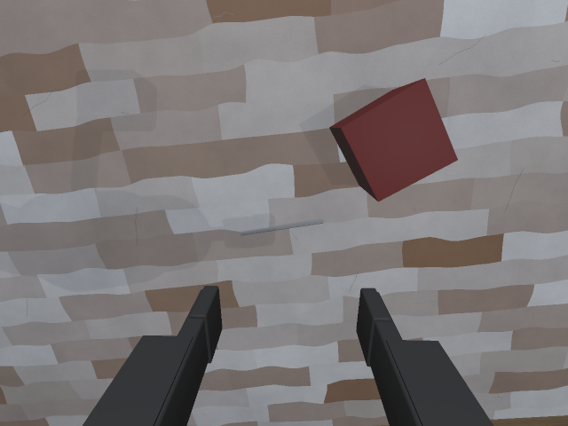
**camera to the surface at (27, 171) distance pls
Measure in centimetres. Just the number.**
22.3

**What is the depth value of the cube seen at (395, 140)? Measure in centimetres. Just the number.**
16.0

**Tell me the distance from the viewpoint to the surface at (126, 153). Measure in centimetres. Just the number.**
21.6

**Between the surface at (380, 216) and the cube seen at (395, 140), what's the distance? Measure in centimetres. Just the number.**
8.2

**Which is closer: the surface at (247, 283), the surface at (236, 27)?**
surface at (236, 27)

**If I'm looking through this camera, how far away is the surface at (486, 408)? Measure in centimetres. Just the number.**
28.6

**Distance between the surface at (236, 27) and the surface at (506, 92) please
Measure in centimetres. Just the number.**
19.6

